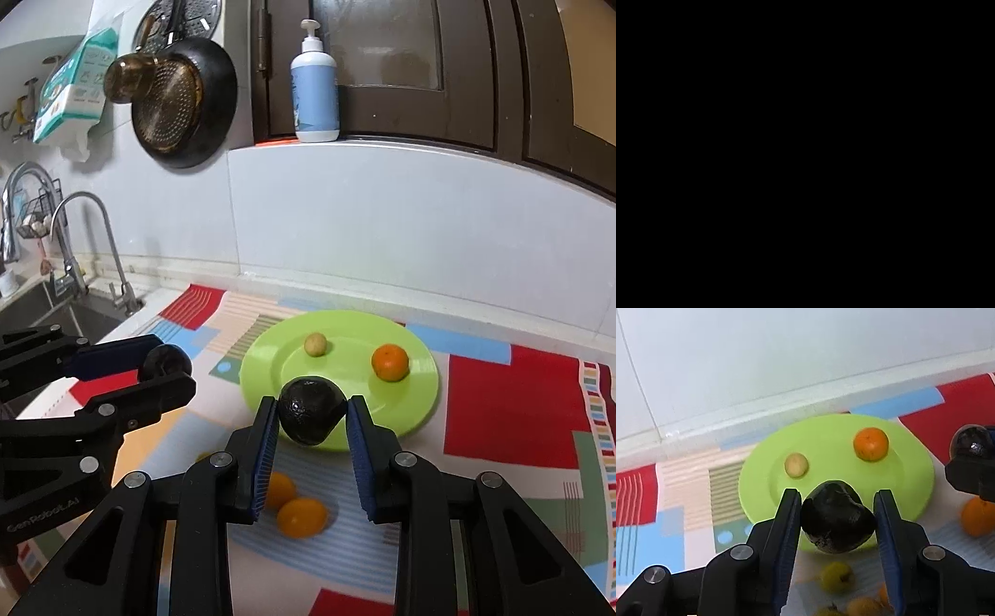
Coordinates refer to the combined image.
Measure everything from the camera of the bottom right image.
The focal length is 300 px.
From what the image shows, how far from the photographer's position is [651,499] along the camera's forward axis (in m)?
0.354

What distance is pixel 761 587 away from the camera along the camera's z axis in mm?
76

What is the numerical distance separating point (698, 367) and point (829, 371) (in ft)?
0.590

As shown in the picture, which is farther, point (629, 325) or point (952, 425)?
point (952, 425)

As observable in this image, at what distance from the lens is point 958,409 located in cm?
40.5

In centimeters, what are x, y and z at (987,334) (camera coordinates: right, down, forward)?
(32.9, -22.5, 42.5)

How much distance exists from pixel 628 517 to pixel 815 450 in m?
0.262

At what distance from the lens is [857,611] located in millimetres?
201

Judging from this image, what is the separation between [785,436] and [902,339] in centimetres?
22.6

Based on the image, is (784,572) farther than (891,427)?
No

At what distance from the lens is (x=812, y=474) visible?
13.69 inches

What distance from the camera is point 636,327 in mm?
288

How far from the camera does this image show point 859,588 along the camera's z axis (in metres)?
0.237

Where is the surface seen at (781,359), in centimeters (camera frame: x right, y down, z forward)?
(-3.3, -13.3, 36.9)

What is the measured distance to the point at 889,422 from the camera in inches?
14.85

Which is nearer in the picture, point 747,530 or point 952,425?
point 747,530

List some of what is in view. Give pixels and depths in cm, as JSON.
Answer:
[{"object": "dark avocado", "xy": [836, 524], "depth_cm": 11.0}]

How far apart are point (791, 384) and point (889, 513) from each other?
32.0 centimetres
